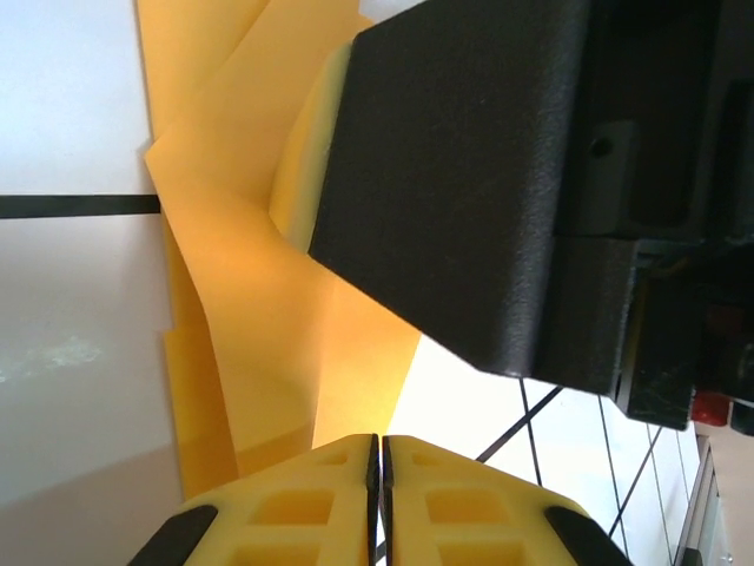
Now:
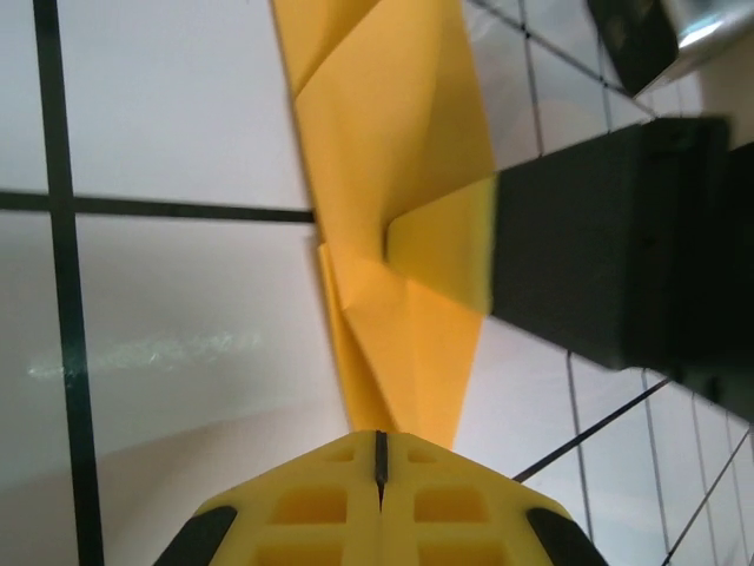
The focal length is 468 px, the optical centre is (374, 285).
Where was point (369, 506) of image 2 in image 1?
on the gripper
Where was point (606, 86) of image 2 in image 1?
hidden
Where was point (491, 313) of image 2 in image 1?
moved
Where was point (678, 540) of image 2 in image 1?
[628, 493]
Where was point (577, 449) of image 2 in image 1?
[527, 424]
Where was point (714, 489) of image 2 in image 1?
[657, 439]
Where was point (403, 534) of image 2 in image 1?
on the gripper
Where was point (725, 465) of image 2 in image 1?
hidden
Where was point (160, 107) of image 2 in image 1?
out of view
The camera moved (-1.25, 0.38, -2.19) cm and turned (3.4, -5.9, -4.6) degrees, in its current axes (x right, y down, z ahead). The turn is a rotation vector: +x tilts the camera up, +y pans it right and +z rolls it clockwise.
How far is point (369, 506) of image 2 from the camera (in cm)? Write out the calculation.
In image 1: it moves with the camera, so can't triangulate
Depth: about 6.3 cm
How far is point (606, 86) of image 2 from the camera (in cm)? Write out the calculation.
In image 1: hidden, so can't triangulate
Depth: about 29.9 cm
